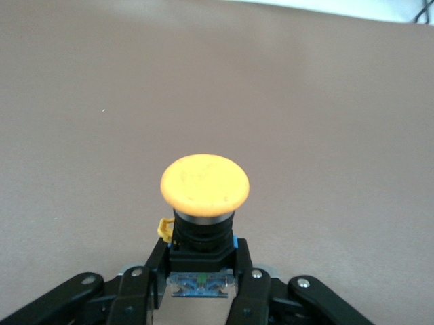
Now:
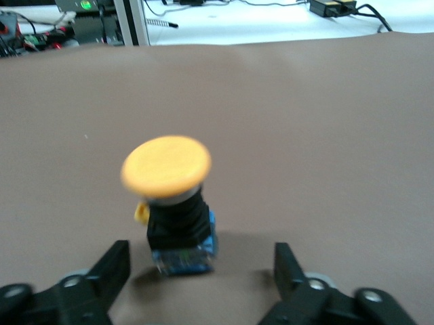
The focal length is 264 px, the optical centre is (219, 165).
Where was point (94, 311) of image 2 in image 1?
on the gripper
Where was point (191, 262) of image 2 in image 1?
moved
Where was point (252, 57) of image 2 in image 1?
[270, 31]
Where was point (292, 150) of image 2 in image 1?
[265, 164]
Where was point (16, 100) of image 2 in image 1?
[38, 43]
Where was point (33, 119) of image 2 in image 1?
[56, 76]
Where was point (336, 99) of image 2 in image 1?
[324, 112]
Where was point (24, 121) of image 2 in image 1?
[48, 76]
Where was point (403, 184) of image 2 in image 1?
[332, 215]
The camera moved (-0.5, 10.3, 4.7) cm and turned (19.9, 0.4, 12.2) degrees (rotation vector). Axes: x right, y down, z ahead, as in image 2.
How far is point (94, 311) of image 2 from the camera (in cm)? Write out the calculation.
In image 1: it moves with the camera, so can't triangulate
Depth ~ 8.6 cm
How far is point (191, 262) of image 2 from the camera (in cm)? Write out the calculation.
In image 1: it moved, so can't triangulate
Depth ~ 14.3 cm
